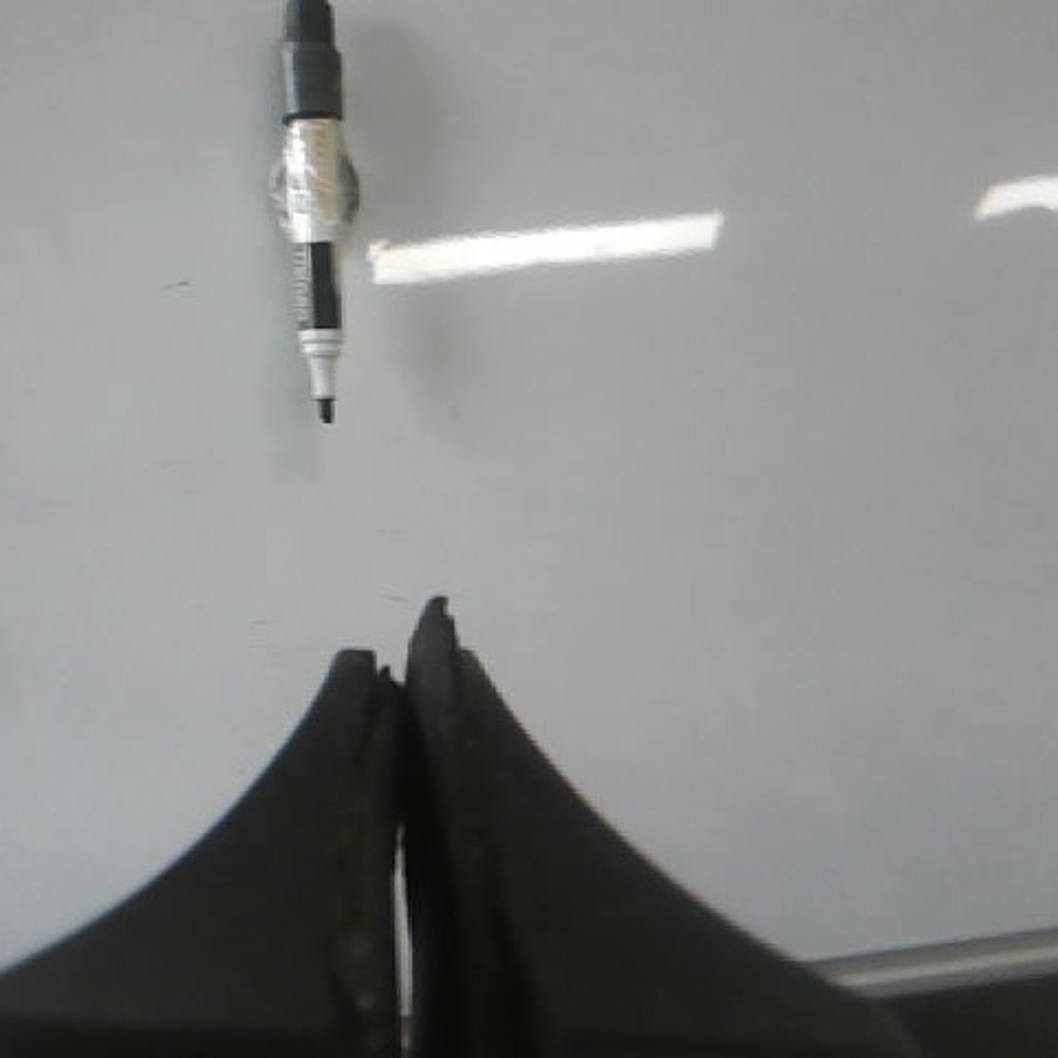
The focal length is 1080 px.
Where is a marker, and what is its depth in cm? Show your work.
Pixel: (316, 181)
Edge pixels: (281, 211), (353, 211)
Span in pixels = 353 - 281 = 72 px
True span ≈ 2.4 cm
Distance = focal length * true span / span in pixels = 1080 * 2.4 / 72 = 36.0 cm
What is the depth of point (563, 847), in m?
0.080
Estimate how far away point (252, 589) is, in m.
0.384
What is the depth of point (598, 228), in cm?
37.9
